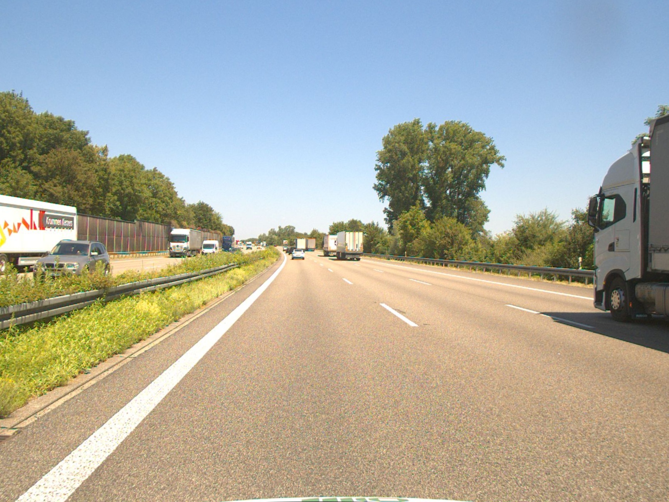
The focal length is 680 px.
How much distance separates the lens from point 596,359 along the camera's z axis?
9.84 meters

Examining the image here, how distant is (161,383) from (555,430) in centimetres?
432

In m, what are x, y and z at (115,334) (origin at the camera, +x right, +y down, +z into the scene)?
(-3.39, 1.23, 10.39)

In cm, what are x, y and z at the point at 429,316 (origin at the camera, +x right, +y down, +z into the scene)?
(226, 147, 1609)

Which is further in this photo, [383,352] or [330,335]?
[330,335]

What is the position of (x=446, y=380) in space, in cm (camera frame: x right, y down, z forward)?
(133, 147, 806)

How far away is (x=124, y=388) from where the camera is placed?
24.7 ft

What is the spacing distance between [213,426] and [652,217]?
11.6m

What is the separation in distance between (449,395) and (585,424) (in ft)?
5.23

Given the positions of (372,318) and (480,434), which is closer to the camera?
(480,434)

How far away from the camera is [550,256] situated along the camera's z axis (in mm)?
42773

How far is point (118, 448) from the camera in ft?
17.2

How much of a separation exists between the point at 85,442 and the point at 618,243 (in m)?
13.6

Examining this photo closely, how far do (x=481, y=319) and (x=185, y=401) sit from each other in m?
9.72

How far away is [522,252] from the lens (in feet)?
169

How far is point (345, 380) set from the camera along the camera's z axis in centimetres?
802

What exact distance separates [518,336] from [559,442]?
693 centimetres

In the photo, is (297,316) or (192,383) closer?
(192,383)

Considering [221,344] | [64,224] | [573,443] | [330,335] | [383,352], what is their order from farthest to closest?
[64,224]
[330,335]
[221,344]
[383,352]
[573,443]

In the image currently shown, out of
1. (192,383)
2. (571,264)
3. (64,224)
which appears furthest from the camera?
(64,224)

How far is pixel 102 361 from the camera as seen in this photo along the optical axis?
923 centimetres

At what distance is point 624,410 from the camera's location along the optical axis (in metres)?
6.64

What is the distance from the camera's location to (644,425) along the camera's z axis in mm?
6059
